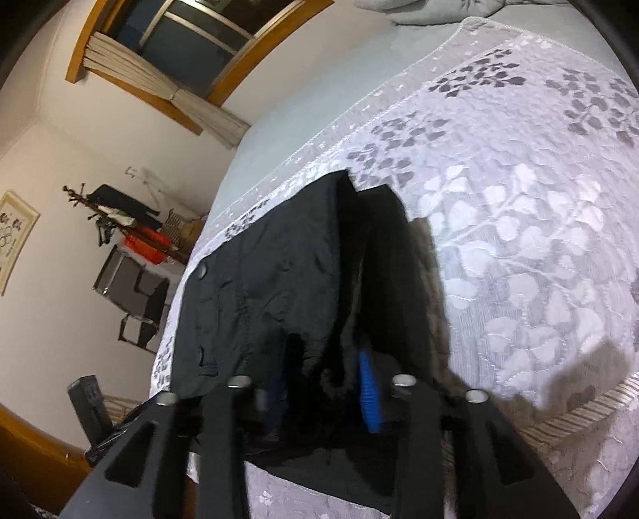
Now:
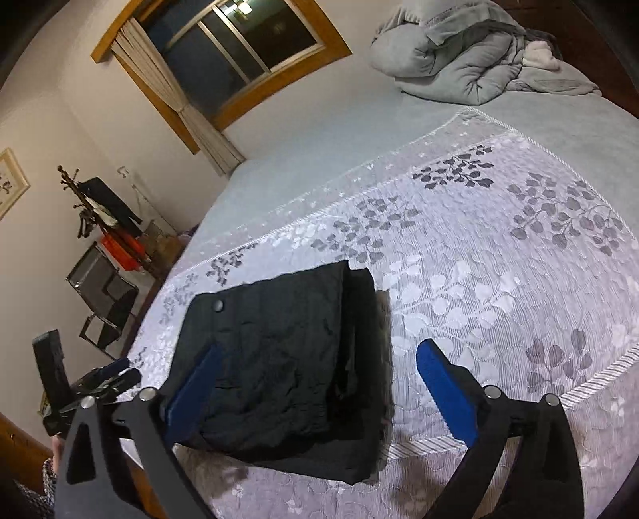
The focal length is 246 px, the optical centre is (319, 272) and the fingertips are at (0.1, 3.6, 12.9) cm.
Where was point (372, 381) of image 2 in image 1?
[410, 347]
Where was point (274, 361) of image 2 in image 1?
[255, 328]
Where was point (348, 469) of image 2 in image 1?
[383, 495]
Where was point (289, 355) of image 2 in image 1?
[273, 315]
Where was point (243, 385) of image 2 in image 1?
[223, 369]
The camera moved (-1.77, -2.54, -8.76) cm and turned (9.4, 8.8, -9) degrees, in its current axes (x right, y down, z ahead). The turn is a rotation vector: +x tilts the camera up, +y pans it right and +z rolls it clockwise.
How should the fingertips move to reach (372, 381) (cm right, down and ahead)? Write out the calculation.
Match in image 1: (410, 347)
Lens distortion: too large to triangulate
Depth: about 22.2 cm
Right of the camera: about 5.2 cm
Down from the camera: about 10.7 cm
From the fingertips = (right, down, depth) - fingertips = (5.2, 10.7, 22.2) - (0.1, 3.6, 12.9) = (5.1, 7.1, 9.3) cm
Is that point where the fingertips would close? no
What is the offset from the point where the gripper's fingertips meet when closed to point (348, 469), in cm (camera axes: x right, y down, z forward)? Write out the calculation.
Match in image 1: (383, 495)
Lens distortion: too large to triangulate
Depth: about 16.3 cm
Right of the camera: about 2.6 cm
Down from the camera: about 17.2 cm
From the fingertips = (right, down, depth) - fingertips = (2.6, 17.2, 16.3) - (0.1, 3.6, 12.9) = (2.5, 13.6, 3.4) cm
Is that point where the fingertips would close? no
